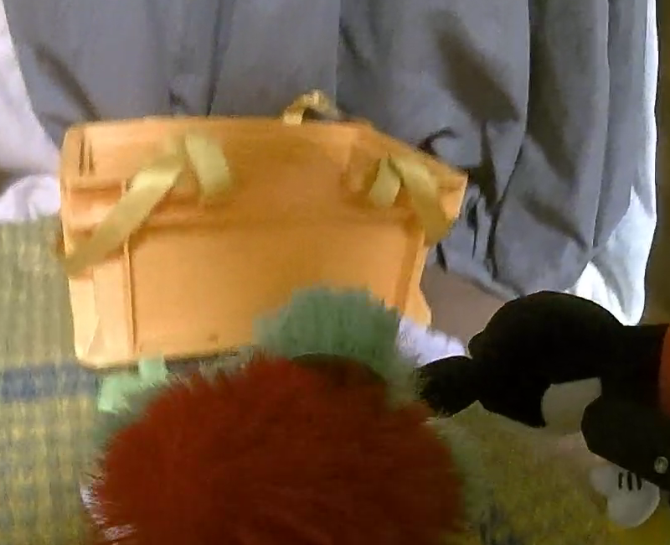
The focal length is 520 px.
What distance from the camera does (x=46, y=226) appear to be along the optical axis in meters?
0.464

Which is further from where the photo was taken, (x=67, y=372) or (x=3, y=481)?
(x=67, y=372)

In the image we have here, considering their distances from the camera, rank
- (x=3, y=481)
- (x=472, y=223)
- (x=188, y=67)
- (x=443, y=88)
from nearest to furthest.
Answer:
1. (x=3, y=481)
2. (x=188, y=67)
3. (x=443, y=88)
4. (x=472, y=223)

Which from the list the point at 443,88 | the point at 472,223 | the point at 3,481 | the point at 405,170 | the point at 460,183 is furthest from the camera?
the point at 472,223

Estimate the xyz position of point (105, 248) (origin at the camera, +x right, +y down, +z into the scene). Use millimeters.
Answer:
(-135, -18, 287)

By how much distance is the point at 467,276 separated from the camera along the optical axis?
0.581 m

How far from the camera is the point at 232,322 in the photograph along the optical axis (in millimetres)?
368

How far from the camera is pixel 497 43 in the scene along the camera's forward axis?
470 millimetres

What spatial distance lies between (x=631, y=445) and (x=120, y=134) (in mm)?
436

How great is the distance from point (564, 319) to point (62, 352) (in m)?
0.330

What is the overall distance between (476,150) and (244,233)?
362mm

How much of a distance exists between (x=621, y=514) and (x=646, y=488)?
0.012 m

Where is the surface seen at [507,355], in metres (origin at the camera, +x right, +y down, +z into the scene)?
(0.064, 0.028, 0.181)

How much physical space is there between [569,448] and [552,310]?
8.47 inches

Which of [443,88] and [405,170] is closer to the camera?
[405,170]

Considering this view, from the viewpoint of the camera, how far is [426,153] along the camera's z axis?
0.619 m

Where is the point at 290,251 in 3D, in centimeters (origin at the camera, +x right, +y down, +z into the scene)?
(-3.1, -1.5, 35.9)

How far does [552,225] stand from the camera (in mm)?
532

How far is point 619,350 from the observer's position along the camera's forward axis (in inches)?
6.18

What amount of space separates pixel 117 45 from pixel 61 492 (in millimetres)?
382

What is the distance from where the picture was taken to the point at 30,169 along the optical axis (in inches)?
19.21

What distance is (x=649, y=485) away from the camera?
132 mm
